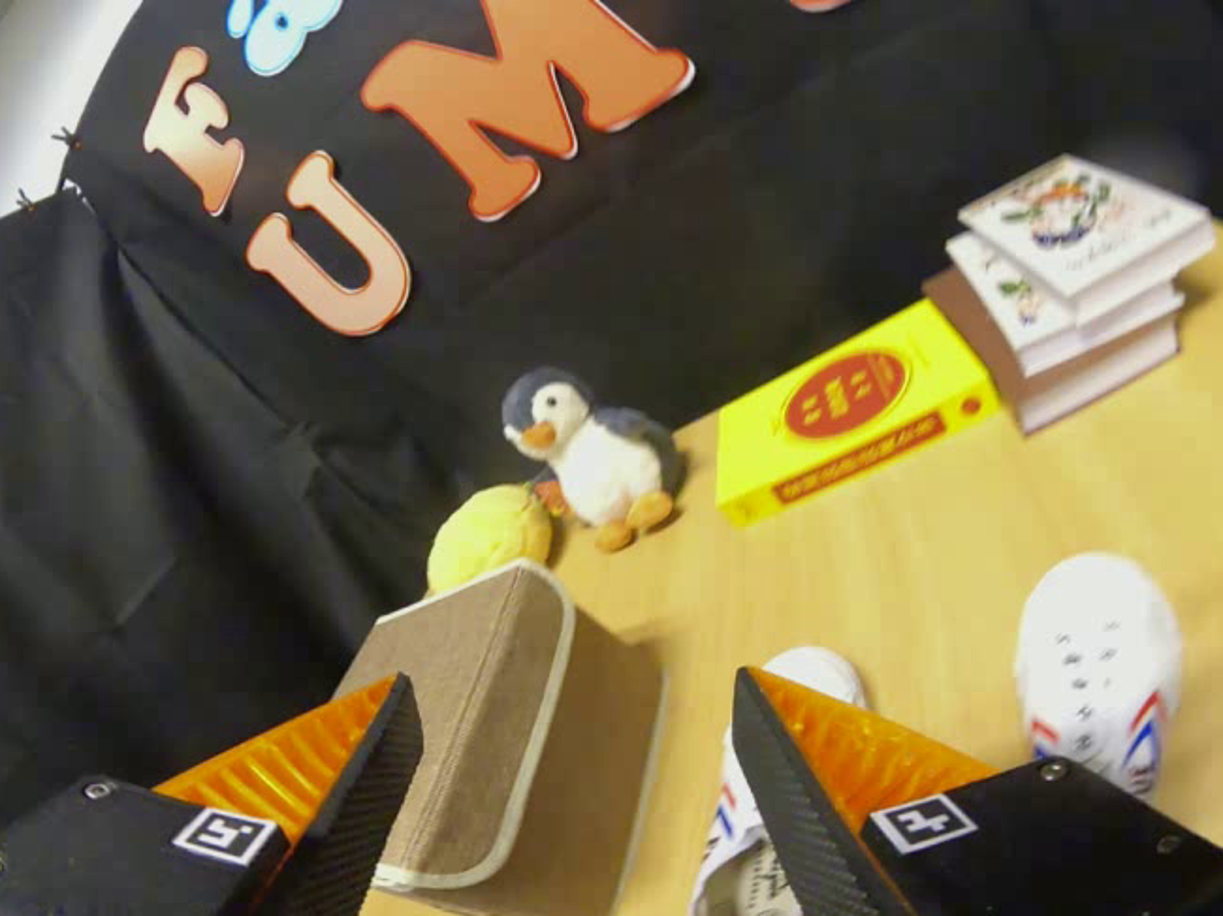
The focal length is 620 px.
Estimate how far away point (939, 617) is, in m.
0.324
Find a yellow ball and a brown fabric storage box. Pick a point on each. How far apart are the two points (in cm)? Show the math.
Yellow ball: pixel (495, 531), depth: about 67.8 cm
Brown fabric storage box: pixel (537, 691), depth: about 33.1 cm
Offset across the image: about 7.9 cm
Depth offset = 67.8 - 33.1 = 34.7 cm
Distance = sqrt(offset across the image^2 + depth offset^2) = sqrt(7.9^2 + 34.7^2) = 35.6 cm
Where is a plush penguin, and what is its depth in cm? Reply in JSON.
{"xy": [603, 446], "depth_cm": 63.8}
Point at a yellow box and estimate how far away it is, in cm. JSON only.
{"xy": [889, 394], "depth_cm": 49.6}
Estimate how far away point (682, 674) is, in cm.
43.6
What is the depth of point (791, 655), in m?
0.346
